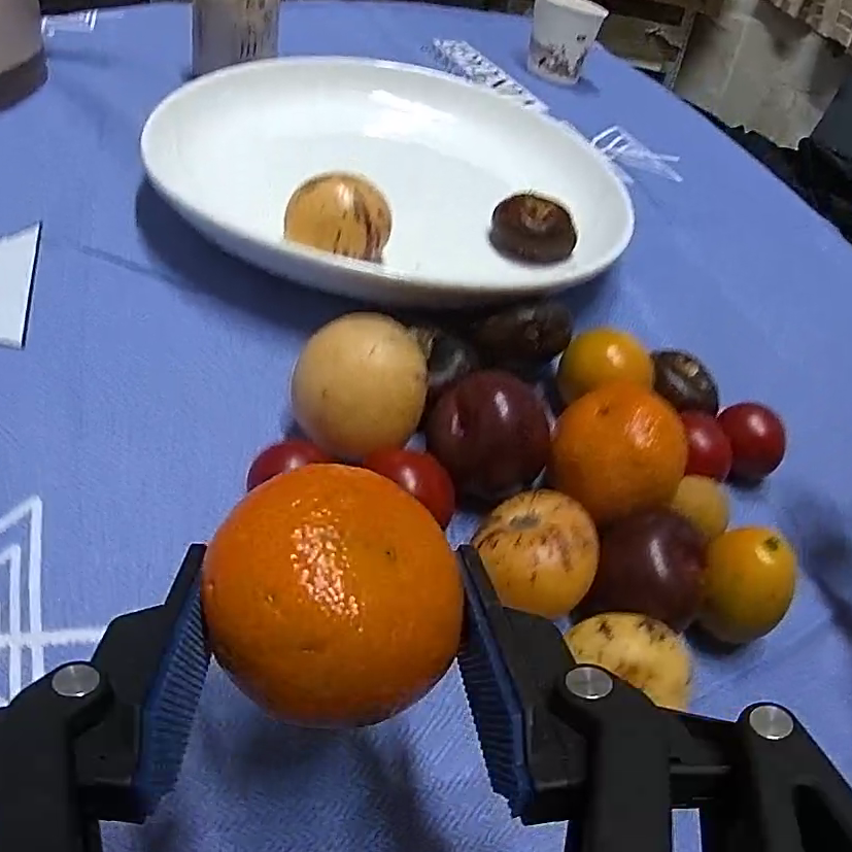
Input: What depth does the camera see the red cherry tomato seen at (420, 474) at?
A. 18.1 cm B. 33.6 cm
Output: A
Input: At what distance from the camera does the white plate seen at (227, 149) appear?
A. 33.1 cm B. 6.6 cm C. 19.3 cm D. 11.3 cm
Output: A
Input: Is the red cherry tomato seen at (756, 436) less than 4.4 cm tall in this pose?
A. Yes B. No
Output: A
